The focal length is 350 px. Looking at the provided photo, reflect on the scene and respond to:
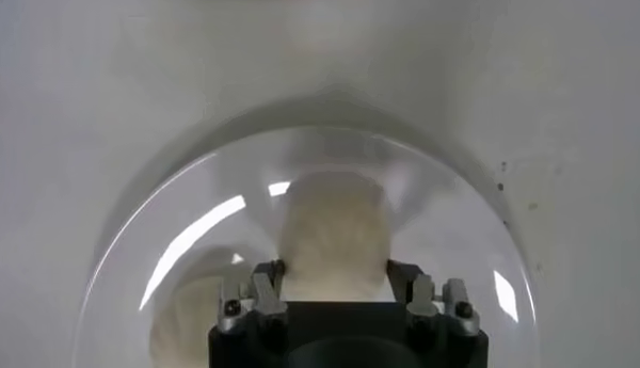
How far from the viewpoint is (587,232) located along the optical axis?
27.1 centimetres

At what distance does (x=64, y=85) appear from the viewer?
9.09 inches

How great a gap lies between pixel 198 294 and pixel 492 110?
242 mm

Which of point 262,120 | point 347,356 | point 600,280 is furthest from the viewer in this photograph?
point 600,280

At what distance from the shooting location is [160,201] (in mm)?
216

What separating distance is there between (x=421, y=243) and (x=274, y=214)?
0.352ft

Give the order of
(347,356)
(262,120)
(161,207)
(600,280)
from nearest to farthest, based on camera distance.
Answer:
(347,356) < (161,207) < (262,120) < (600,280)

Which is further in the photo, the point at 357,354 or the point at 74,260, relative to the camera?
the point at 74,260

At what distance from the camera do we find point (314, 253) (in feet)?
0.754

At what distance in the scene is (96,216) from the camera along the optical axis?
23.7 centimetres

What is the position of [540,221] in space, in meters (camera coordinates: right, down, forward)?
(0.170, 0.029, 0.267)

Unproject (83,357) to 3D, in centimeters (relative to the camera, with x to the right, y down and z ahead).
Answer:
(-14.8, 10.9, 21.5)

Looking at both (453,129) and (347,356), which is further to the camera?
(453,129)

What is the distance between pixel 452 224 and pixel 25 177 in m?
0.294

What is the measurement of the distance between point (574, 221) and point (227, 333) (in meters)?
0.270

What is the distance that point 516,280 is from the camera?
0.250 meters

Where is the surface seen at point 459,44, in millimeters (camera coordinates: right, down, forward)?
(102, -102, 254)

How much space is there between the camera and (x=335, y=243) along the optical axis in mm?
231

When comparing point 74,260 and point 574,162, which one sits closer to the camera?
point 74,260

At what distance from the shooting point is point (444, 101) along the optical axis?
25.6cm

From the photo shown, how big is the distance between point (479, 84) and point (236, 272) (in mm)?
221

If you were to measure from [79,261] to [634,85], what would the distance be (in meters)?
0.428

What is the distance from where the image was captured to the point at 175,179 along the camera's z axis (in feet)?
0.707
